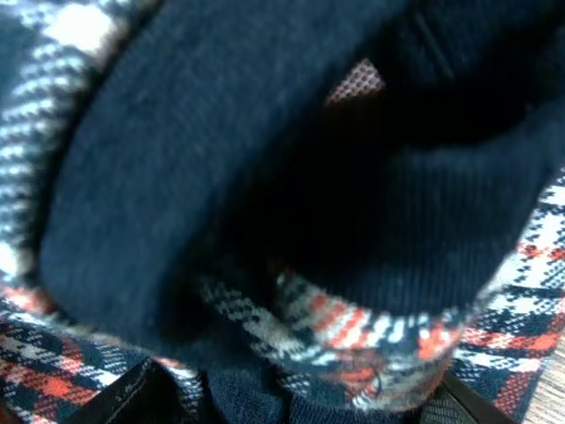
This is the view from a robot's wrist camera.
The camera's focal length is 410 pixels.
How far to go forward till I'm level with the plaid cloth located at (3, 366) in m? Return JSON.

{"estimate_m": 0.016}

Is the plaid cloth right of the gripper or left of it? Return JSON.

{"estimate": "left"}

